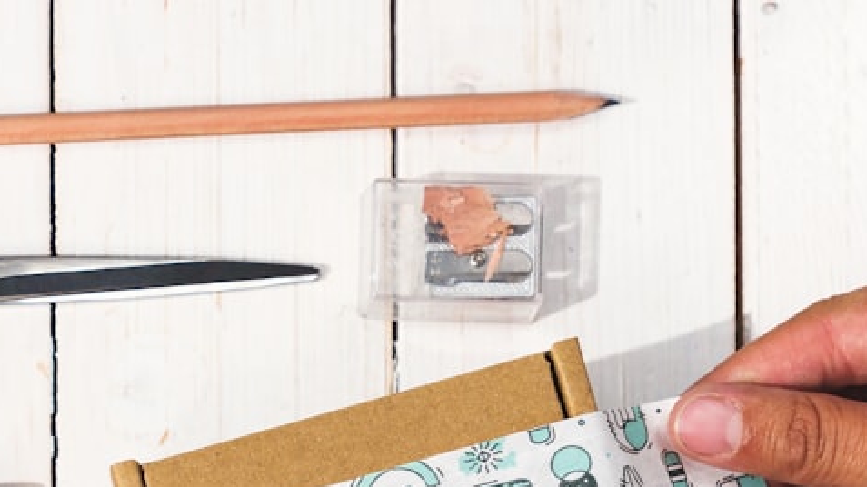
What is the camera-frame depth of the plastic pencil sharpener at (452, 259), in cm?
53.9
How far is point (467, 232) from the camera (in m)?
0.536
